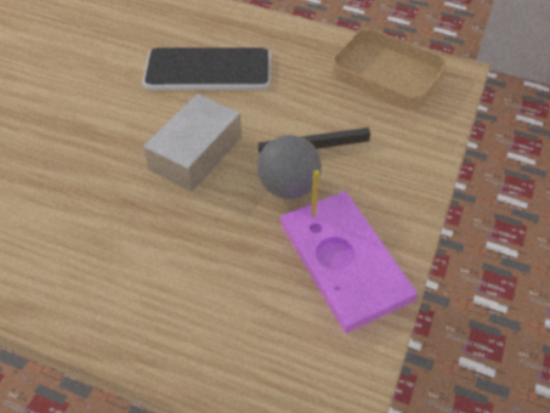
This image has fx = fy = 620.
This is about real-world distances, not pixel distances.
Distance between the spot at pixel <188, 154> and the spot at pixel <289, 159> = 11.0 centimetres
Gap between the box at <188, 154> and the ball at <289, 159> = 5.2 centimetres
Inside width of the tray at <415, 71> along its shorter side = 8.9 centimetres
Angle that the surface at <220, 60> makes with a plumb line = 90°
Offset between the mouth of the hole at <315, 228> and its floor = 0.6 centimetres
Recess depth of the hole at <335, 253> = 0.9 centimetres
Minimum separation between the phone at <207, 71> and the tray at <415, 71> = 7.9 centimetres
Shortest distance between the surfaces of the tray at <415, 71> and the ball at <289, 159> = 14.6 centimetres
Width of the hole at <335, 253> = 3.8 centimetres
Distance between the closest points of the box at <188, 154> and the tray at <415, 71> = 15.2 centimetres
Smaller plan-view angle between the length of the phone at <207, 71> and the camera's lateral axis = 0°
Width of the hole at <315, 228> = 1.3 centimetres
